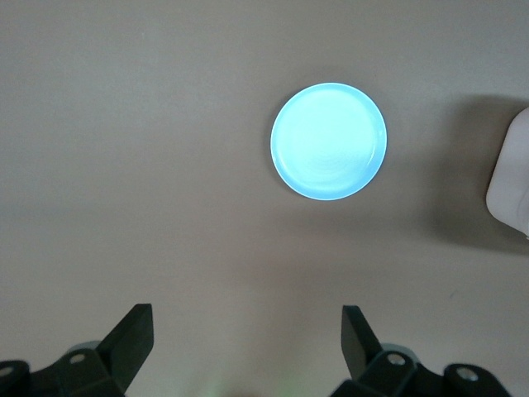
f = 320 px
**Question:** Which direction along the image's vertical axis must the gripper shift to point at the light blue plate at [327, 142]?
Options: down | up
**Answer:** up

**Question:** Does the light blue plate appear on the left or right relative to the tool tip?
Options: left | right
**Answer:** right

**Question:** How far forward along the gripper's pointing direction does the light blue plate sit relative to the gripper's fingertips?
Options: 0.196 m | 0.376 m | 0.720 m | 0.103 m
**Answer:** 0.376 m

